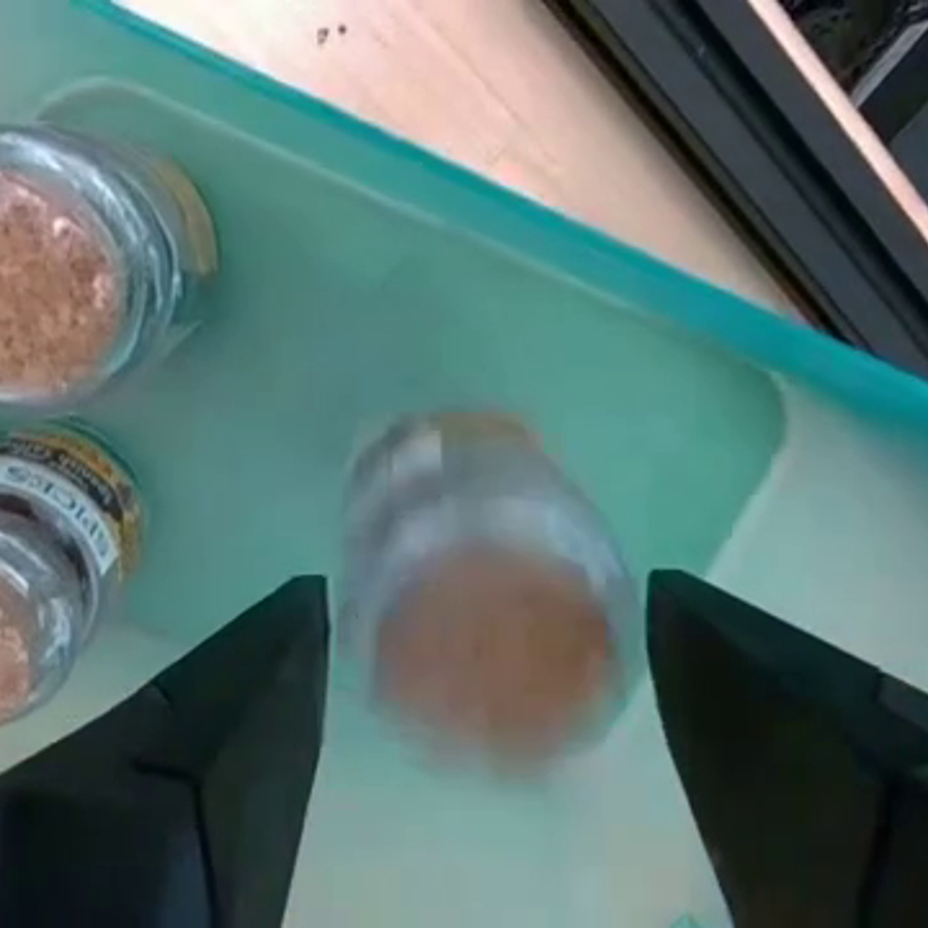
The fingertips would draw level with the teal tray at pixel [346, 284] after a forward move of 71 mm.
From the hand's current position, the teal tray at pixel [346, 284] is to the left.
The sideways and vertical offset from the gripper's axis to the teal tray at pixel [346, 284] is 22 mm left and 31 mm up.
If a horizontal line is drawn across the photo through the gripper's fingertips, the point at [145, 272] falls above it.
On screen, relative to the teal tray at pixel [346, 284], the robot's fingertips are lower.
